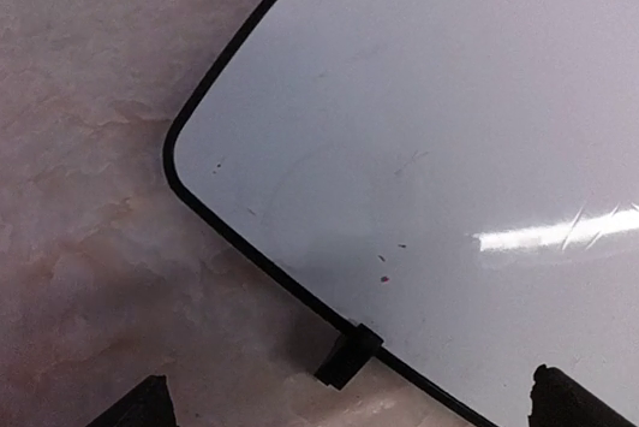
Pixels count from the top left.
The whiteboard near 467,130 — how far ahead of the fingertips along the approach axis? 106 millimeters
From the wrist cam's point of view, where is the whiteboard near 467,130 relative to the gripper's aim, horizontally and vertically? 51 millimeters to the right and 33 millimeters up
